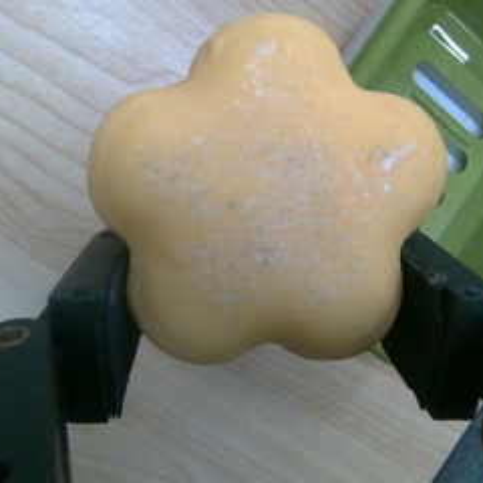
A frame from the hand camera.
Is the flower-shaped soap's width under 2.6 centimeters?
no
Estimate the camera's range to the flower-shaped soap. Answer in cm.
about 6.9 centimeters
